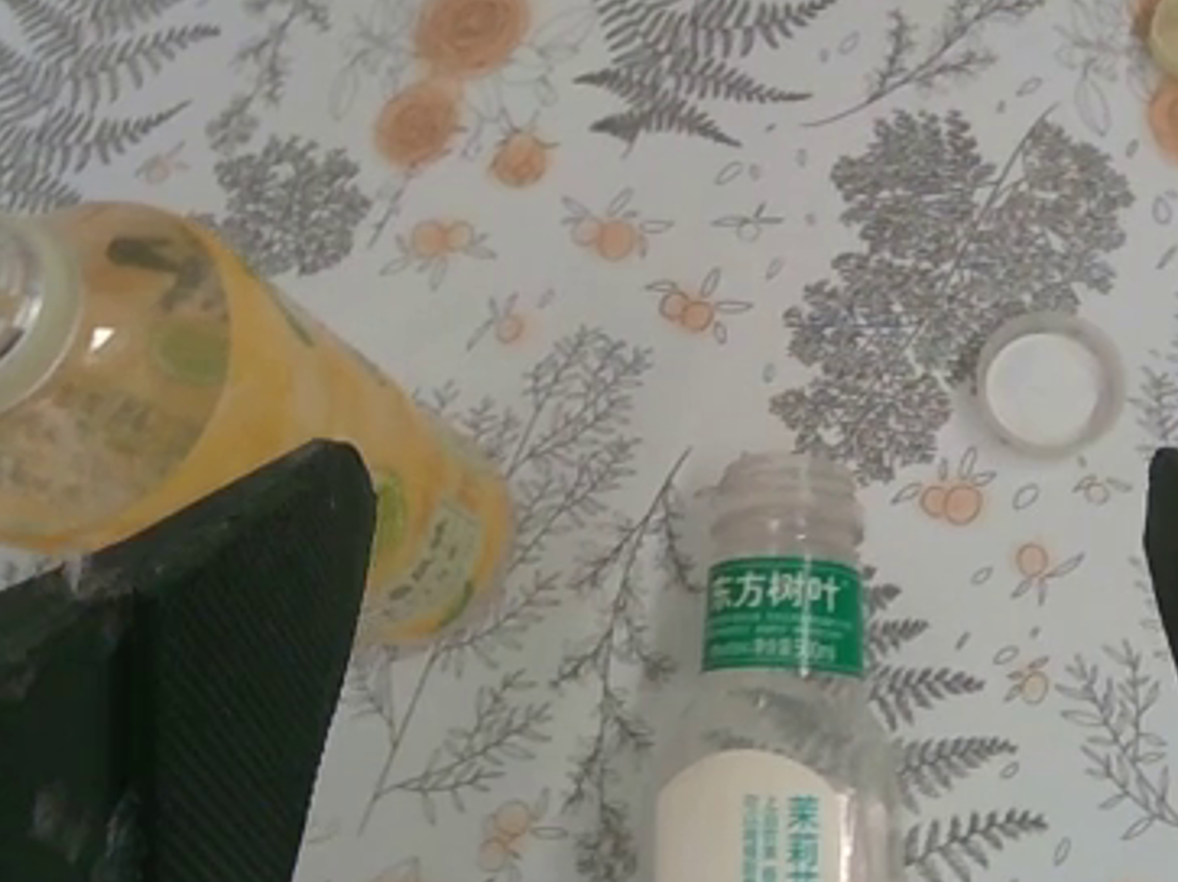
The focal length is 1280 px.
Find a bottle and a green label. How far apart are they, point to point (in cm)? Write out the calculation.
Bottle: at (92, 364), depth ≈ 19.6 cm
Green label: at (786, 614), depth ≈ 30.9 cm
Difference across the image ≈ 13.0 cm
Depth difference = 30.9 - 19.6 = 11.3 cm
Straight-line distance = √(difference across the image² + depth difference²) = √(13.0² + 11.3²) = 17.2 cm
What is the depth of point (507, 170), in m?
0.412
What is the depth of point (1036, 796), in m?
0.329
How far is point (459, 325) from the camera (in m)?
0.395
